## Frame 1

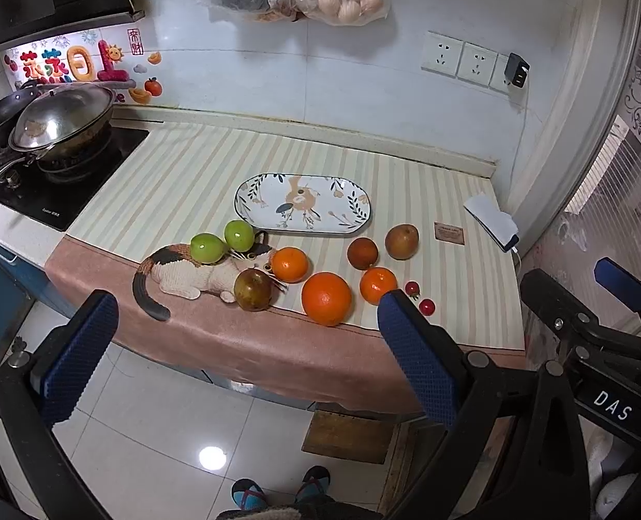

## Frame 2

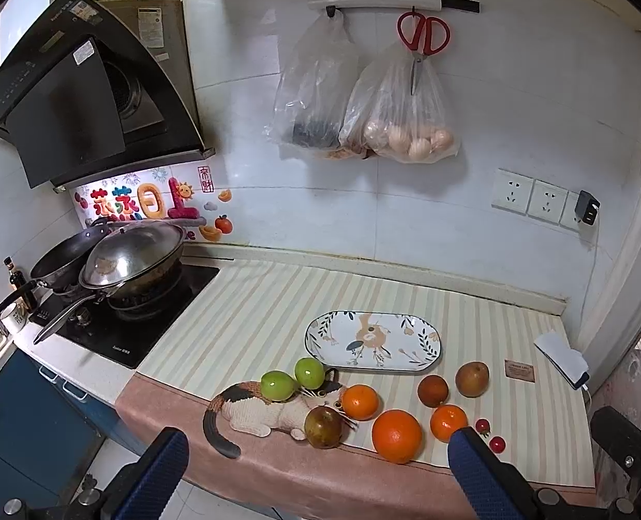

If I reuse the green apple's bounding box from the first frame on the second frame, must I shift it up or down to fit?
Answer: down
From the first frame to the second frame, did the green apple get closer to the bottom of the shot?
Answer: yes
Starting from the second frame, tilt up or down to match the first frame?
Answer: down
